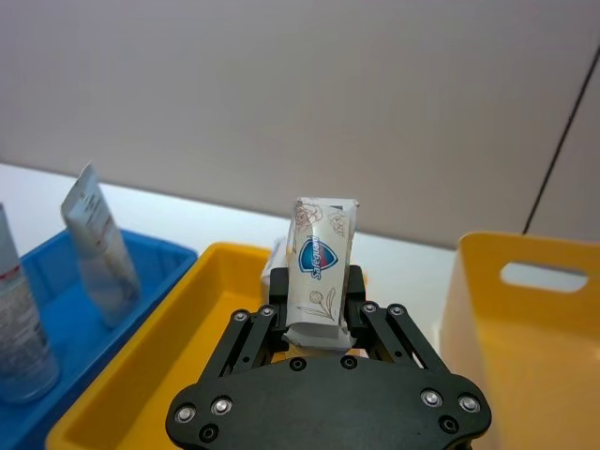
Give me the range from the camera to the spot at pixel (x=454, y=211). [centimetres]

51.6 cm

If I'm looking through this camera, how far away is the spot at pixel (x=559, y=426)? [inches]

13.0 in

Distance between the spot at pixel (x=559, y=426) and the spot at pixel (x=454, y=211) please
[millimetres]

274 mm

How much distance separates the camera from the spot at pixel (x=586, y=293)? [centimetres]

36.9 cm

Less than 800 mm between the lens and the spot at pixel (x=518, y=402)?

Yes

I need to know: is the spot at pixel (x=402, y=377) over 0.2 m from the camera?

No

